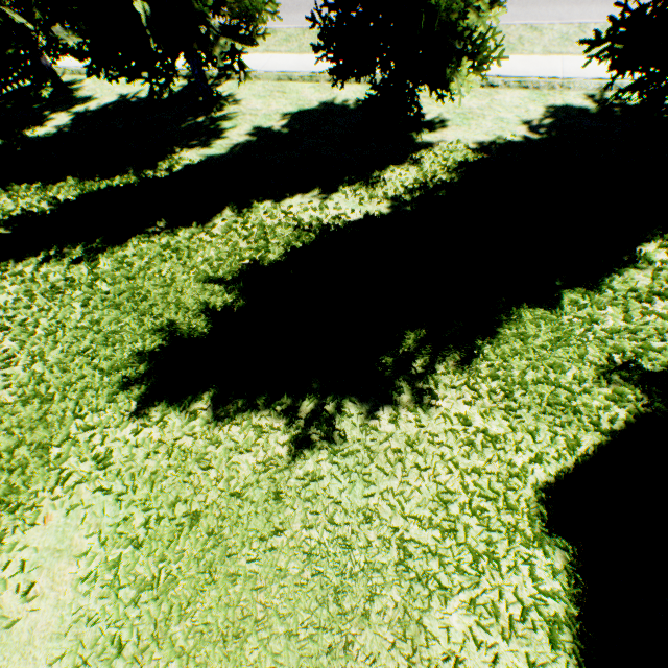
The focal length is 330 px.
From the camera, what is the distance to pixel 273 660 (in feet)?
7.88

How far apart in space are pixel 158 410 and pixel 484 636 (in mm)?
3542

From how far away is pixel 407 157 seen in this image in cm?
698

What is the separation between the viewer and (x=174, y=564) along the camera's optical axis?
9.23 ft

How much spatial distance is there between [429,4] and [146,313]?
21.8ft

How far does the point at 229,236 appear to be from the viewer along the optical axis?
5551 millimetres

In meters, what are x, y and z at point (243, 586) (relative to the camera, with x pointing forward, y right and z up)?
(2.66, -0.72, -2.01)

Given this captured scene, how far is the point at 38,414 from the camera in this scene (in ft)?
12.2

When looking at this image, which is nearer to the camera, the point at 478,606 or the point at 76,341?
the point at 478,606

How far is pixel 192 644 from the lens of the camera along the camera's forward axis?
2512mm

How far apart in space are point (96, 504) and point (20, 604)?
0.80 meters

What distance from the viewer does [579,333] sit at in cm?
381

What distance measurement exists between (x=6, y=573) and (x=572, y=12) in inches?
650

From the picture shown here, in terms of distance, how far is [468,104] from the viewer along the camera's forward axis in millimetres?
7832

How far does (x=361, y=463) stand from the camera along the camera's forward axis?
316cm

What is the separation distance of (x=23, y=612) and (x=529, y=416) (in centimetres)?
471

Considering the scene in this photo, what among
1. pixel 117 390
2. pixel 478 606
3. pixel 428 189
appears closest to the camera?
pixel 478 606

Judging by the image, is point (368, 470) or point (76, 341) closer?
point (368, 470)

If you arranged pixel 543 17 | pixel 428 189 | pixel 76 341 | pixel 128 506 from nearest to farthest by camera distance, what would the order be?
pixel 128 506 → pixel 76 341 → pixel 428 189 → pixel 543 17

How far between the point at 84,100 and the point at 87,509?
12.8 m

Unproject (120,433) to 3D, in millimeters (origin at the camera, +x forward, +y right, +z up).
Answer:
(3568, -2280, -1065)

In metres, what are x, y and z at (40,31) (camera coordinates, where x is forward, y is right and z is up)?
(8.83, -7.77, 7.99)

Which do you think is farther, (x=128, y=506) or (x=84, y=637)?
(x=128, y=506)
